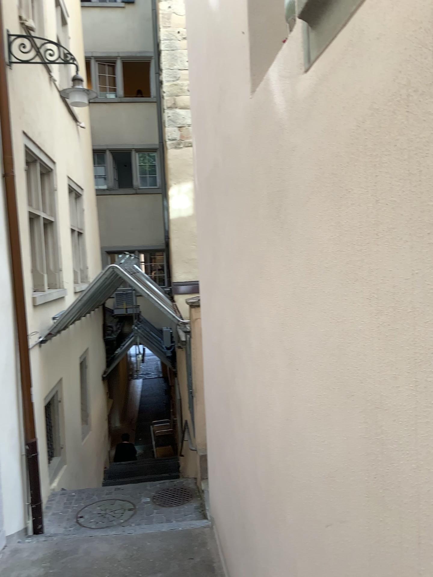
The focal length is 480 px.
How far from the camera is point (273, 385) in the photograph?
1.74 metres

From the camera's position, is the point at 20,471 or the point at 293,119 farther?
the point at 20,471

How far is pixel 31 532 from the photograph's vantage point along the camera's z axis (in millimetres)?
4227

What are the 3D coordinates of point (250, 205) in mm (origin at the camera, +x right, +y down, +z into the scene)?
(133, -329, 1940)

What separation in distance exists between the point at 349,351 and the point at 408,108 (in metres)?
0.51

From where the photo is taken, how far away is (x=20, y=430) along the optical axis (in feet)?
14.1

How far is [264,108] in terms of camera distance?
5.37 feet

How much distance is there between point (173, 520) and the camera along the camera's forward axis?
14.6 feet

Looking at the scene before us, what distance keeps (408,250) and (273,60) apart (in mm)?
1195

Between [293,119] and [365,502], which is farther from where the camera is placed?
[293,119]

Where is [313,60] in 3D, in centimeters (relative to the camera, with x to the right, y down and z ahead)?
(23, -54, 115)

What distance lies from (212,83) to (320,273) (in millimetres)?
2006

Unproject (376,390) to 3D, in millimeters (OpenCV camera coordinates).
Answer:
(303, 196, 915)

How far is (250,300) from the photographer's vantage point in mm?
2053

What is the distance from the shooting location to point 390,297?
84 centimetres

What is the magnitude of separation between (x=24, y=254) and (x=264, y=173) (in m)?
3.70

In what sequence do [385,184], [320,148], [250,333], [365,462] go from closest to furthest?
[385,184] < [365,462] < [320,148] < [250,333]

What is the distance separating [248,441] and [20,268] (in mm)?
3207

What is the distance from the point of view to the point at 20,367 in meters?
4.44

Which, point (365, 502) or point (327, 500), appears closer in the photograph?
point (365, 502)

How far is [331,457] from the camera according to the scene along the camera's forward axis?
1180 mm

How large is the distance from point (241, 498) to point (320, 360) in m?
1.65

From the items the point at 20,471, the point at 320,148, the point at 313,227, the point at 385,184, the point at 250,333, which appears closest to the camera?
the point at 385,184
